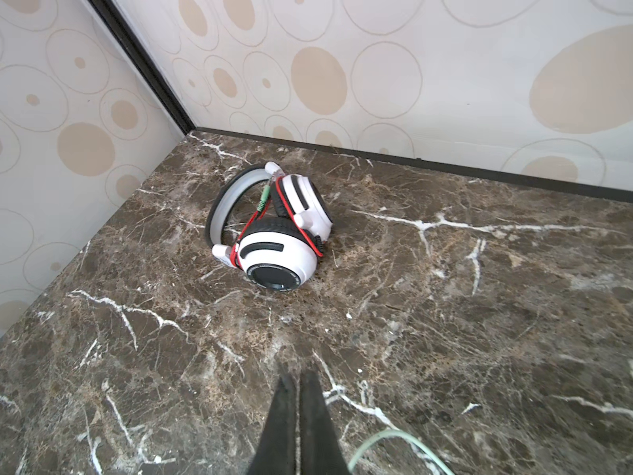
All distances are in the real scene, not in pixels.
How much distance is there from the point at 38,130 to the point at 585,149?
0.87 meters

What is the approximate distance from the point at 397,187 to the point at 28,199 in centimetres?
69.3

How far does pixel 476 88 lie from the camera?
34.1 centimetres

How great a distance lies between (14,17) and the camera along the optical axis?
1.360 feet

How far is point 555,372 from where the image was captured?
0.842 ft

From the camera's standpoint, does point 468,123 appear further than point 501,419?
Yes

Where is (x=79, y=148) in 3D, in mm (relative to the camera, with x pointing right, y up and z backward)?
(-507, 178, -534)

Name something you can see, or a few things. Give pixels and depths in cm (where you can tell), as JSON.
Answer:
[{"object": "white headphones", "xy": [277, 238], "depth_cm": 29.1}, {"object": "mint cord", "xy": [393, 432]}]

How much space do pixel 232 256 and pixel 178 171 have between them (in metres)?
0.34

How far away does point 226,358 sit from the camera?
33.5 cm

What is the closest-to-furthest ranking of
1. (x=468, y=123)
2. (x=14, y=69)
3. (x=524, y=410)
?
(x=524, y=410) → (x=468, y=123) → (x=14, y=69)

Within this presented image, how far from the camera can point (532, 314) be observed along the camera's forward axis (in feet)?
0.93

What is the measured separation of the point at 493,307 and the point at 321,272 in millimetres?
195

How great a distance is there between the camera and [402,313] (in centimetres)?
31.3

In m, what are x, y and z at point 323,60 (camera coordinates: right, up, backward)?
(0.010, 0.252, -0.404)

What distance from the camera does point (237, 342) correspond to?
0.34 meters

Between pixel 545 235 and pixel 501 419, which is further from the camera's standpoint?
pixel 545 235

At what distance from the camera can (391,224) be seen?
0.38 m
